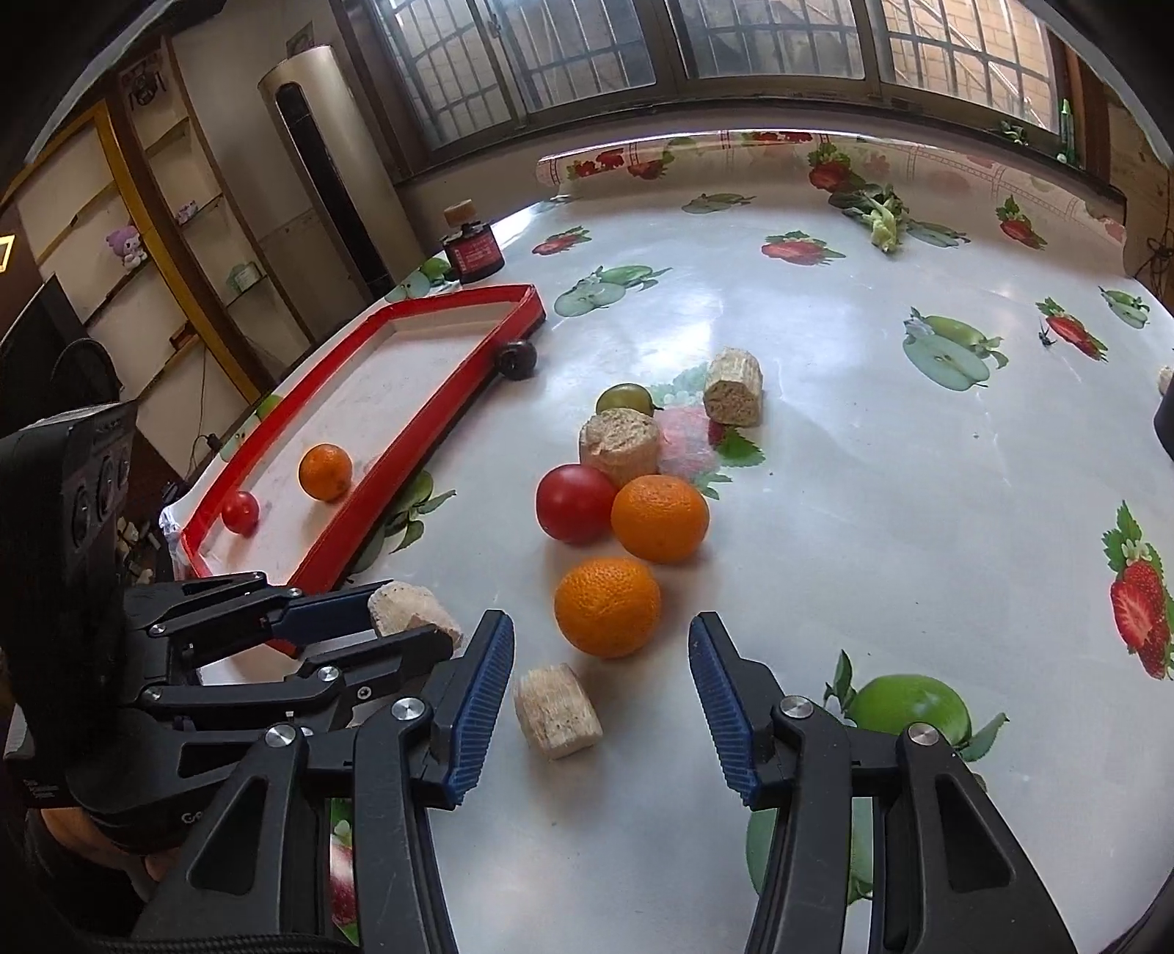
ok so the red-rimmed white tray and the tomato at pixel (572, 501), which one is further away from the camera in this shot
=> the red-rimmed white tray
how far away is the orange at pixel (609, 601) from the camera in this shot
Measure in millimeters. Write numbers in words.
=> one hundred thirty-eight millimetres
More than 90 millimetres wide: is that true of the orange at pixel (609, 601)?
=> no
